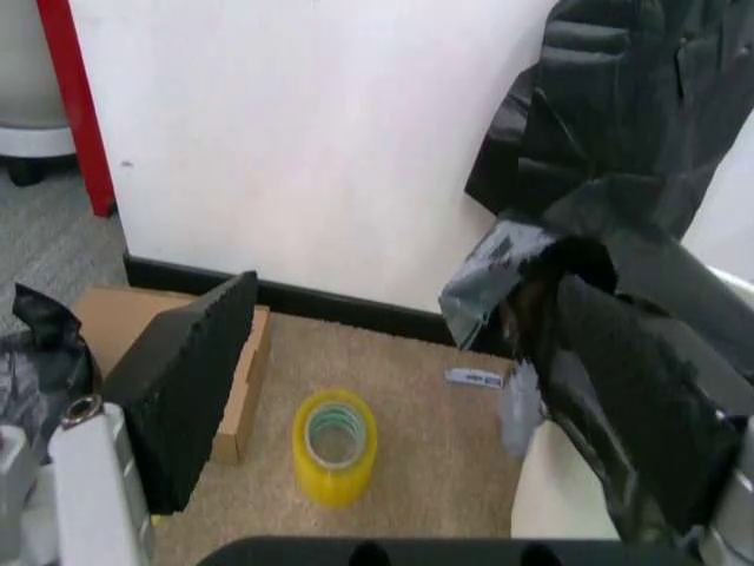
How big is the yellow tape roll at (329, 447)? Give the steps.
Real span ≈ 11.5 cm
Edges: (292, 447), (376, 447)
Span in pixels = 376 - 292 = 84 px
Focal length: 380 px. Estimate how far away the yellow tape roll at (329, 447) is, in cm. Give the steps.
Depth = focal length * real span / span in pixels = 380 * 11.5 / 84 = 52.0 cm
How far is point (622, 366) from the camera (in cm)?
9.7
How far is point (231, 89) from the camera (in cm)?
53.5
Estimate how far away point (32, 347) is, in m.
0.428
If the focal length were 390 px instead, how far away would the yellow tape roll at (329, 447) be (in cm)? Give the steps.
Depth = focal length * real span / span in pixels = 390 * 11.5 / 84 = 53.4 cm
